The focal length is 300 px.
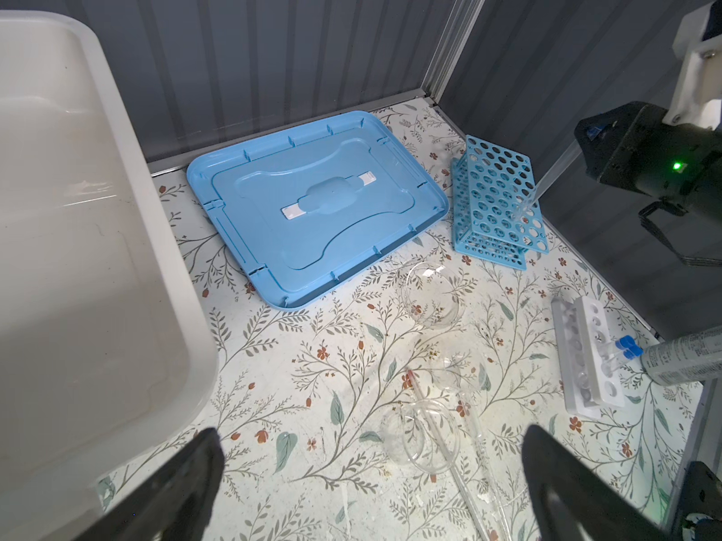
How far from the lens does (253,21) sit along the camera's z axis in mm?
385

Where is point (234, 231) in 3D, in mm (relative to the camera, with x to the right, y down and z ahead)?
(-158, -45, 388)

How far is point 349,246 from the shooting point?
1.390 ft

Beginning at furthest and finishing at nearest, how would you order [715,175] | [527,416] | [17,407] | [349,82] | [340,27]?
[349,82] → [340,27] → [527,416] → [17,407] → [715,175]

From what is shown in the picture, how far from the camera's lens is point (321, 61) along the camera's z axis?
1.603 ft

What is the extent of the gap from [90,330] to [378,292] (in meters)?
0.305

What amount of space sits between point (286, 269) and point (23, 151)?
0.855ft

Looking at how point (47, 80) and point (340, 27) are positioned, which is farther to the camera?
point (340, 27)

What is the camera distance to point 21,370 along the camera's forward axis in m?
0.277

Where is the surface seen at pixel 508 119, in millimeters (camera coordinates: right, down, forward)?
(303, -289, 614)

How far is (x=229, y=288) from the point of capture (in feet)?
1.186

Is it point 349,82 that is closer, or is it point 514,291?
point 514,291

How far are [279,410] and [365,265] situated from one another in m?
0.195

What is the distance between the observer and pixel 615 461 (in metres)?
0.381

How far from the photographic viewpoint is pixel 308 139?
50.1 centimetres

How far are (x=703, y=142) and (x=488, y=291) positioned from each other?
0.889 ft

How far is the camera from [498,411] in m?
0.374

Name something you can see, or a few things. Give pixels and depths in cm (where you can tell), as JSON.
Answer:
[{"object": "drink can", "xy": [710, 356], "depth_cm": 38.5}, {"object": "thin glass rod", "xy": [442, 446]}, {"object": "rack", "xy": [495, 196], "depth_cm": 47.1}, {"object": "tube", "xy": [547, 182]}]
